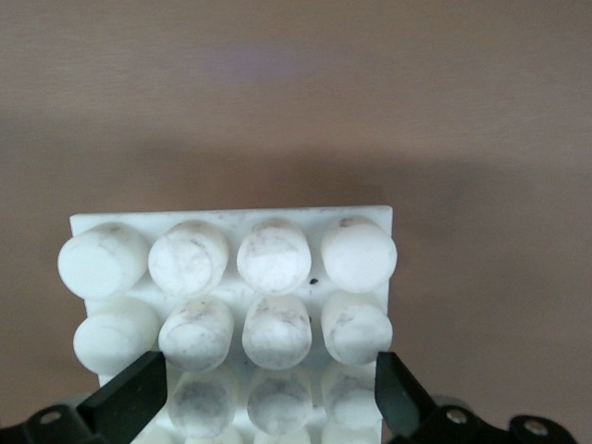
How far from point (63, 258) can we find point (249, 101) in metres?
0.091

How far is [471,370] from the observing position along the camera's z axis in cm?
17.7

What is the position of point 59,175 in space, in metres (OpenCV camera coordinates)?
(-0.099, -0.020, 0.148)

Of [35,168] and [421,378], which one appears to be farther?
[421,378]

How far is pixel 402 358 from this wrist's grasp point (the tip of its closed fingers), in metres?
0.065

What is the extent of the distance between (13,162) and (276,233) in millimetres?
113

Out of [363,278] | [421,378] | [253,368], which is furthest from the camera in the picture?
[421,378]

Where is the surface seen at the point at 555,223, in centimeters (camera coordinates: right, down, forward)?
(11.4, 0.0, 15.7)

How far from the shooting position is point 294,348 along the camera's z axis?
5.48 inches

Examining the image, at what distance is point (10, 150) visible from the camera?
5.66 inches

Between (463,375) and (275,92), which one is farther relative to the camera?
(463,375)

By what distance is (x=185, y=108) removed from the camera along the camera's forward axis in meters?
0.143

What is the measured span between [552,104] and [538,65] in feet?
0.057

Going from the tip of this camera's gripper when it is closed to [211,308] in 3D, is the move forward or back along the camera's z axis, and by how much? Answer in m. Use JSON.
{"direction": "back", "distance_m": 0.020}

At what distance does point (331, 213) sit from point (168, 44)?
3.55 inches

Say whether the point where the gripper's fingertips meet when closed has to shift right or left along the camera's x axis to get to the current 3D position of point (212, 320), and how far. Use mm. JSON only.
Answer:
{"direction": "left", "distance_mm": 23}

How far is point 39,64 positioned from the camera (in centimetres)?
13.6

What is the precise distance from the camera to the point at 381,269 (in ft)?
0.431

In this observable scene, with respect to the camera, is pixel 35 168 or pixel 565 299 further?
pixel 565 299

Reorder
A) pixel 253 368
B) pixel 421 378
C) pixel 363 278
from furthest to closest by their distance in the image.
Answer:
1. pixel 421 378
2. pixel 253 368
3. pixel 363 278

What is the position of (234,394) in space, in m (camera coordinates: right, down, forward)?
(-0.027, 0.073, 0.151)

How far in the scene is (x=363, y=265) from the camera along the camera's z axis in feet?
0.431

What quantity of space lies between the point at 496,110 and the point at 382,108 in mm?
47

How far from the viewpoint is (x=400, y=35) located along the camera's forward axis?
13.7cm

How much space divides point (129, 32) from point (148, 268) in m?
0.092

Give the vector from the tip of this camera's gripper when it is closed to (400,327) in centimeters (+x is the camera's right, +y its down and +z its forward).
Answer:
(6.1, -0.9, 1.0)

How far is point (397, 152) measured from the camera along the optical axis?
15.1 cm
